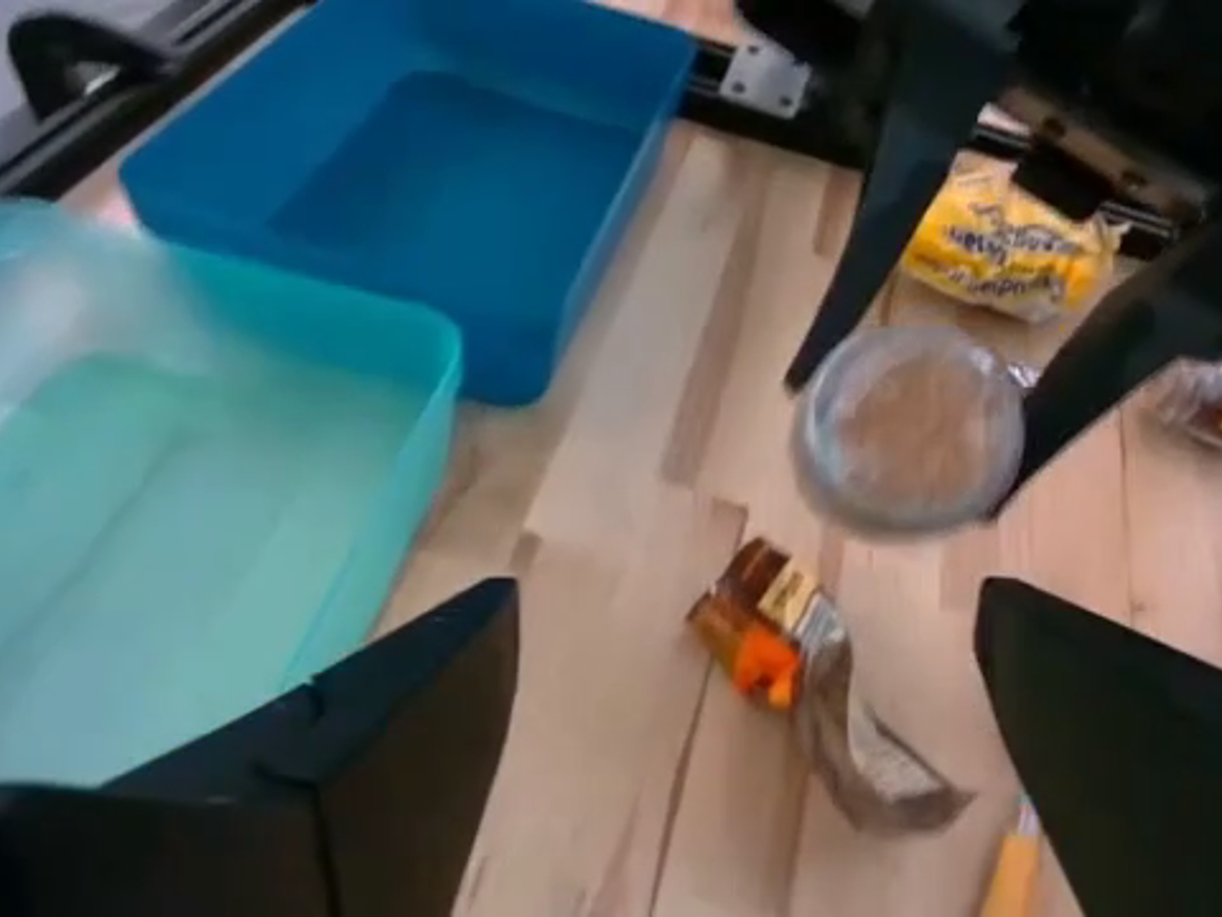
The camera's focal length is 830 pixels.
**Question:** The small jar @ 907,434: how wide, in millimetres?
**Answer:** 39

